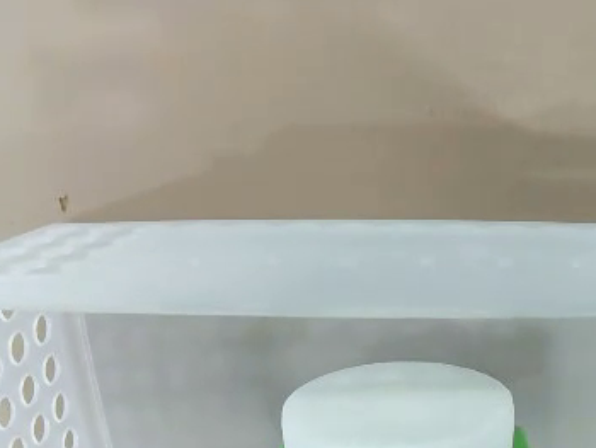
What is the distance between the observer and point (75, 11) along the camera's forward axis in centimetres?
14.8

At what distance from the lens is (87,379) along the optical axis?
0.565ft

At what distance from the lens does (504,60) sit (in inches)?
5.41

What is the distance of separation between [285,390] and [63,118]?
95 mm

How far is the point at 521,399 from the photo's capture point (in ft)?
0.516

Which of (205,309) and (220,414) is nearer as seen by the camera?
(205,309)

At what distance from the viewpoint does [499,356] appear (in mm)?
155

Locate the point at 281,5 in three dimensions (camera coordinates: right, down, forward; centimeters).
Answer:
(-0.5, -5.2, 14.1)

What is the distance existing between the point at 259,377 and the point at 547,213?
3.45 inches

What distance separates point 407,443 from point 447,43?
90 mm

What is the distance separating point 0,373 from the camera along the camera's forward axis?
0.136m

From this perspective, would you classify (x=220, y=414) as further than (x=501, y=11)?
Yes

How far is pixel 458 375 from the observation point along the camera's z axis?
0.128 m

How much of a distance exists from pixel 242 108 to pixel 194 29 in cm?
2.3

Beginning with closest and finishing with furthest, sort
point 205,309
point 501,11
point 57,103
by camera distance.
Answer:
point 205,309 → point 501,11 → point 57,103

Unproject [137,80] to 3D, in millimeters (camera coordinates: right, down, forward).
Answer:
(-41, -36, 150)

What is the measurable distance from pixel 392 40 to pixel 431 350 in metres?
0.079

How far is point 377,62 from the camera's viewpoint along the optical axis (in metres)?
0.142

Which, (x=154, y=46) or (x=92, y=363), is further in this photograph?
(x=92, y=363)

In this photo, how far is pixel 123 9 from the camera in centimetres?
14.6

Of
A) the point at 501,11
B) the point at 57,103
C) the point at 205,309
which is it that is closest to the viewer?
the point at 205,309

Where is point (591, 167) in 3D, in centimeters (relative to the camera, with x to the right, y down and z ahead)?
(7.2, -1.5, 14.0)
